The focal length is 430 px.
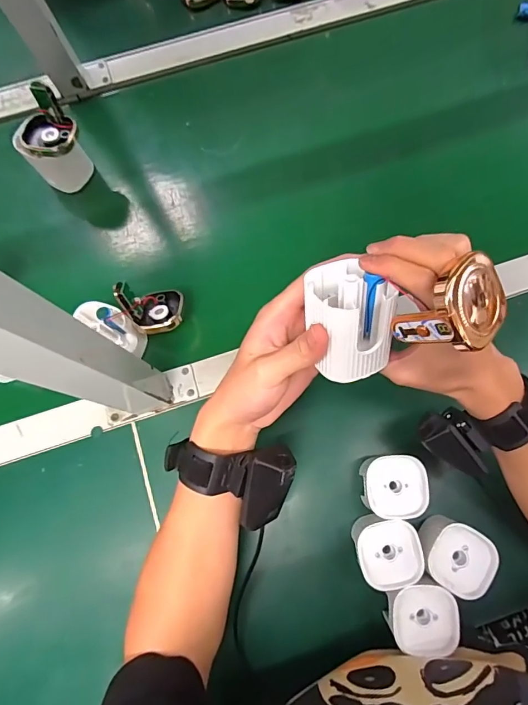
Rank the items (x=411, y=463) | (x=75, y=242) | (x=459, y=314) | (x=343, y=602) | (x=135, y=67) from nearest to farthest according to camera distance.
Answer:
(x=459, y=314) < (x=411, y=463) < (x=343, y=602) < (x=75, y=242) < (x=135, y=67)

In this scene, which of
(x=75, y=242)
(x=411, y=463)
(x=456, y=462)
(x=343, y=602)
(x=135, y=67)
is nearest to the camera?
(x=456, y=462)

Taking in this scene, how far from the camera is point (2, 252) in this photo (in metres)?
0.52

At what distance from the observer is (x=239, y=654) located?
39.7 cm

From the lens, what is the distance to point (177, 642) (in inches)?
13.25

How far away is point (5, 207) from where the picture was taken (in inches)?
21.96

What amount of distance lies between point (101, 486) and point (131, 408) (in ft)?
0.28

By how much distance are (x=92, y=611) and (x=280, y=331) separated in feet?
1.21

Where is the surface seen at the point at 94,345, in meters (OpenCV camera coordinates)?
(-0.120, -0.004, 0.323)

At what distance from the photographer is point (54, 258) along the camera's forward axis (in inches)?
21.18

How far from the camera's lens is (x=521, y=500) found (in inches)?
13.68

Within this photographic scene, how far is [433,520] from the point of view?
1.333ft

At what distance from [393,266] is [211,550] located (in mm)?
258

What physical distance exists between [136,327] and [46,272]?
5.80 inches

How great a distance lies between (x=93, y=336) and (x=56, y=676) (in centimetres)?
35.5

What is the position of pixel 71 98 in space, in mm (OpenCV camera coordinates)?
(-253, -339, 611)

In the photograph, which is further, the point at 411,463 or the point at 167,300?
the point at 167,300

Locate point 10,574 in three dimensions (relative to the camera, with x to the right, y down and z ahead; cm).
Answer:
(-25.7, 23.0, 46.3)

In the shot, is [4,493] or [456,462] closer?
[456,462]

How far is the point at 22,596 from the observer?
0.45m

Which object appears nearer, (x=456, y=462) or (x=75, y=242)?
(x=456, y=462)

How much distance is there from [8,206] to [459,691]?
2.170 feet

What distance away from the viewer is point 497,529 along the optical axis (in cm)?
40.9
